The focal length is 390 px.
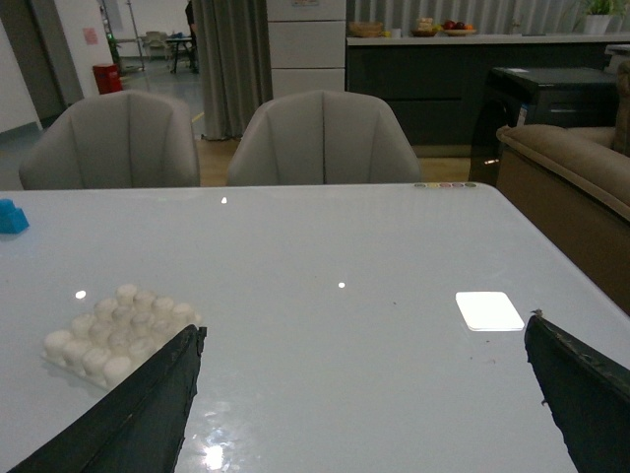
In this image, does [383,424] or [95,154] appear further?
[95,154]

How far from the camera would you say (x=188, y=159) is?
946 millimetres

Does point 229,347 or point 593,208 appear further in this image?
point 593,208

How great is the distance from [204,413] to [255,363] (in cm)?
7.7

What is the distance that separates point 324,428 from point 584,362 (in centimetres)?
33.1

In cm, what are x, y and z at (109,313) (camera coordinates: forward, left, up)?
(46.8, 24.7, -8.7)

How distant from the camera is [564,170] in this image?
1.120 meters

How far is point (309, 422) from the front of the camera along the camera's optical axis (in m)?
0.375

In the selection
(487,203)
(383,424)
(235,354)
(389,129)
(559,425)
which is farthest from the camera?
(389,129)

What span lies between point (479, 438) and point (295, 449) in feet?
0.558

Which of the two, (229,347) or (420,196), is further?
(420,196)

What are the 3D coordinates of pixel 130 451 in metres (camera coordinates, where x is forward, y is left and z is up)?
(0.069, 0.033, -0.037)

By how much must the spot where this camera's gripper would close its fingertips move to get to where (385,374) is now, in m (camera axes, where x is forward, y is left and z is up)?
(0.323, -0.068, -0.122)

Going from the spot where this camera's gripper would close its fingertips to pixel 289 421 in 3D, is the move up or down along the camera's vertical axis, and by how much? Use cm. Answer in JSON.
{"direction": "down", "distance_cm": 15.0}

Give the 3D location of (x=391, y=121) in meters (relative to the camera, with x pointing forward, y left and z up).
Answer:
(0.950, -0.184, 0.290)

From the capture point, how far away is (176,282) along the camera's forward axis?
57.1 cm

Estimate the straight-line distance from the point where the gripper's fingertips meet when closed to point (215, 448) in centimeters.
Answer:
31.5

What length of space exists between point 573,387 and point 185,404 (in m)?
0.085

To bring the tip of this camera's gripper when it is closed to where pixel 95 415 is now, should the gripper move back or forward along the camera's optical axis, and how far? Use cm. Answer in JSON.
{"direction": "back", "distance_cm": 3.1}

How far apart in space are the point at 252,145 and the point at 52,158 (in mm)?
493

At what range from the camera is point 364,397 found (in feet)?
1.306

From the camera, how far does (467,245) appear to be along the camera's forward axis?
0.653 metres

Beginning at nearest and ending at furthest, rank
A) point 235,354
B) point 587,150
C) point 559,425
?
point 559,425
point 235,354
point 587,150

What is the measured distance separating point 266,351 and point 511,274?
0.380 metres

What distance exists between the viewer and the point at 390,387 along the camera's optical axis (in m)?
0.408

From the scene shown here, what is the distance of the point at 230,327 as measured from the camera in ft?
1.596

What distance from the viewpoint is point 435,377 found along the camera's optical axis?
41.9 centimetres
